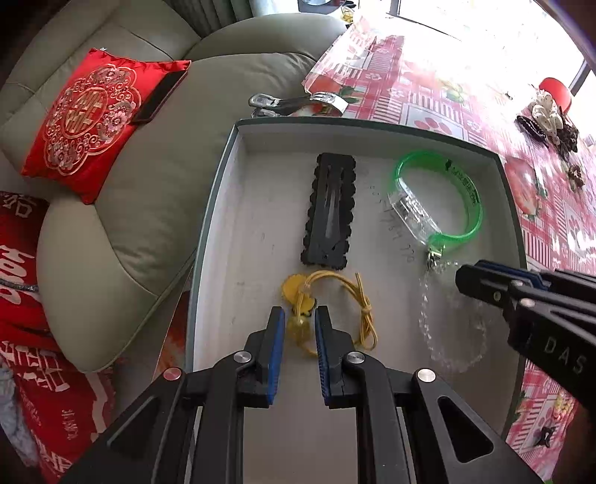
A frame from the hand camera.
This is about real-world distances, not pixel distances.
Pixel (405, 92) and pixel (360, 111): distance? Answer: About 7.1 centimetres.
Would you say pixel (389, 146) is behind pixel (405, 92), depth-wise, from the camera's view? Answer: No.
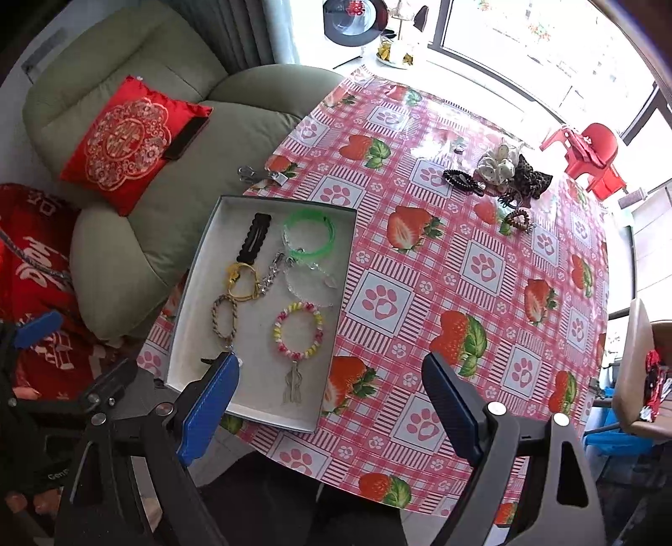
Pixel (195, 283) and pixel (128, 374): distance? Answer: About 23.0 centimetres.
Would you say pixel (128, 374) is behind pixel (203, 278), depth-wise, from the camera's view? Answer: No.
